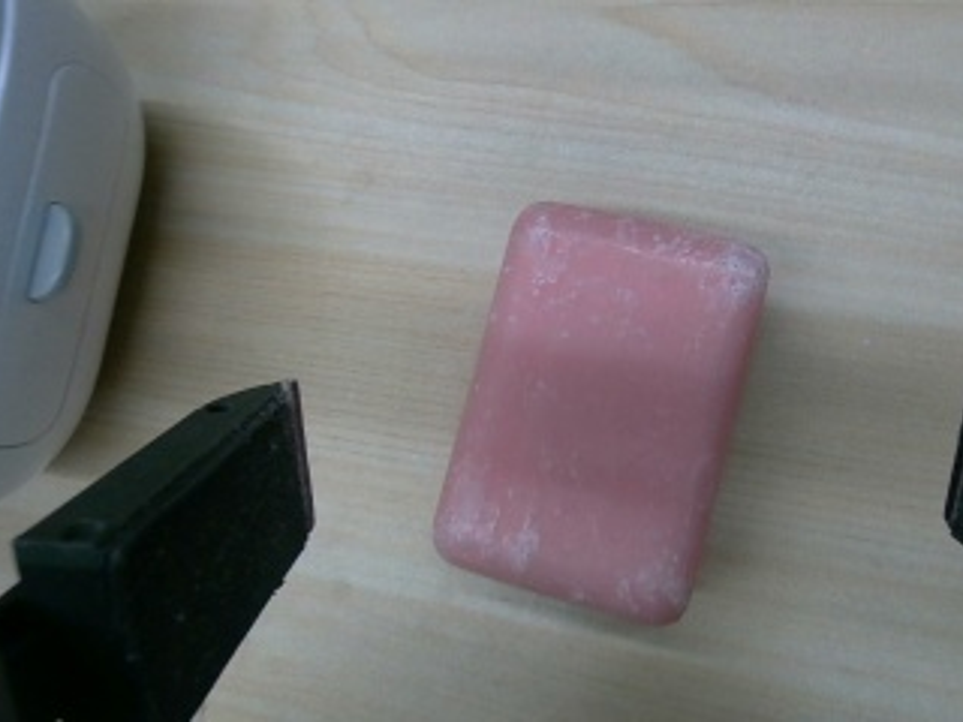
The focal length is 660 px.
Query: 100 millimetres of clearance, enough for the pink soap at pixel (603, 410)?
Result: Yes.
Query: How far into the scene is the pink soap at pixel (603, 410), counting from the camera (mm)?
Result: Approx. 124 millimetres.
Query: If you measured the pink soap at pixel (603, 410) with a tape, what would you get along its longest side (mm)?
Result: Approx. 74 millimetres.
